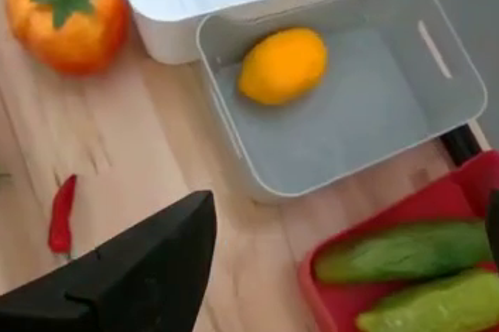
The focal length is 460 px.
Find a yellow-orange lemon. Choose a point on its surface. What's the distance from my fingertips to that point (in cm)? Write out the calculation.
Where the fingertips would meet: pixel (353, 213), depth ≈ 10.9 cm
Yellow-orange lemon: pixel (280, 65), depth ≈ 35.1 cm
Forward = object depth - fingertip depth = 35.1 - 10.9 = 24.2 cm
Right of the fingertips ≈ -3.2 cm
Down from the fingertips ≈ -7.1 cm
Distance = √(forward² + right² + down²) = √(24.2² + (-3.2)² + (-7.1)²) = 25.4 cm
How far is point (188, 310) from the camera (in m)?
0.089
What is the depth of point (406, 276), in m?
0.341
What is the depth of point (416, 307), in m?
0.324
